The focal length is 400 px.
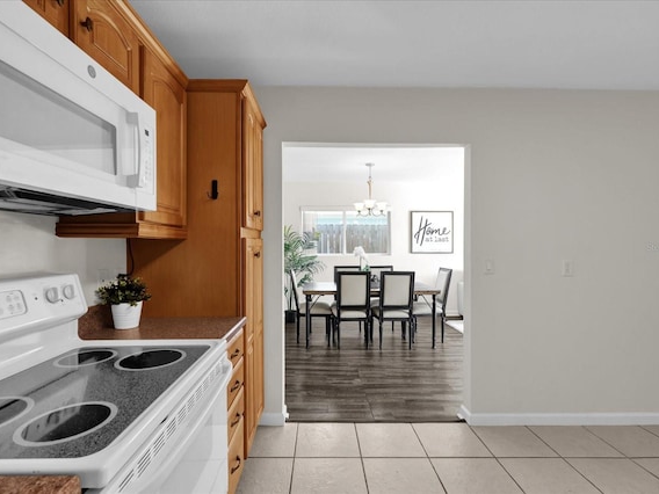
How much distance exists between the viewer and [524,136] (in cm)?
289

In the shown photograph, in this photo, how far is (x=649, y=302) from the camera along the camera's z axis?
294 cm

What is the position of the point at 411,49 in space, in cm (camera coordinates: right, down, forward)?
(46, -112, 229)

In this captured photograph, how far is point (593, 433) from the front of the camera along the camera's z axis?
110 inches

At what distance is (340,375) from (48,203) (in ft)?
10.1

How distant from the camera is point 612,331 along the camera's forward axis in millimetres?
2940

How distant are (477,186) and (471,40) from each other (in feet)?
3.27

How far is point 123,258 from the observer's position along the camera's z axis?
2106mm

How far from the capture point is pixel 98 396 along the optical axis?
104 cm

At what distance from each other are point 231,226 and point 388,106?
1490 mm

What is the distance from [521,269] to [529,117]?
42.3 inches

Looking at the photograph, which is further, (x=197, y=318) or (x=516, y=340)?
(x=516, y=340)

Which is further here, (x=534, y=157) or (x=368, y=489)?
(x=534, y=157)

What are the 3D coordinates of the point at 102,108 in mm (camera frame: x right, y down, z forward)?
(-652, -398, 1144)

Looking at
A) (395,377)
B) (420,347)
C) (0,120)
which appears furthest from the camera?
(420,347)

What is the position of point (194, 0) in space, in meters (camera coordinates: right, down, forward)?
(-0.61, -1.12, 1.82)

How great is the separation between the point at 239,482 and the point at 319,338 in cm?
322

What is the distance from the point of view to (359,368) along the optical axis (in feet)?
13.3

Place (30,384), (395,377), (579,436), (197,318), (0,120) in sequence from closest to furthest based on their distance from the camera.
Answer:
(0,120) < (30,384) < (197,318) < (579,436) < (395,377)

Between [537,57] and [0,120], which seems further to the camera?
[537,57]

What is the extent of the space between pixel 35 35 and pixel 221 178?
1217 mm

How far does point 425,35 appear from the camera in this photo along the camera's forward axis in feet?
7.04

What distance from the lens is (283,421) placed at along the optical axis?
9.23ft
